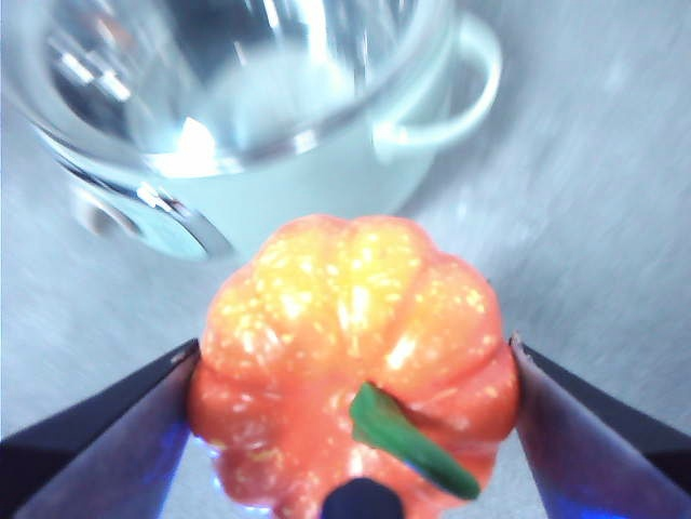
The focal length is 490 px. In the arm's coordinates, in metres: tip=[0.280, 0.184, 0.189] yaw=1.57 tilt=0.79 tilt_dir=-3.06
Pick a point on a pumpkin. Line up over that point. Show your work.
Pumpkin: at (351, 362)
Where the gripper would land: (353, 352)
Offset right in the picture ~ 0.002 m
Offset up in the picture ~ -0.009 m
Picture right, in the arm's axes = (cos(yaw), sin(yaw)) = (cos(1.57), sin(1.57)) = (0.001, 1.000)
Picture up, in the arm's axes = (-sin(yaw), cos(yaw)) = (-1.000, 0.001)
Move = offset right * picture right + offset up * picture up = 0.002 * (0.001, 1.000) + (-0.009) * (-1.000, 0.001) = (0.009, 0.002) m
Target = tip + move = (0.280, 0.184) + (0.009, 0.002) = (0.289, 0.186) m
Length of the move = sqrt(0.009**2 + 0.002**2) = 0.009 m
Already lined up (within 0.02 m)? 0.009 < 0.02, so yes
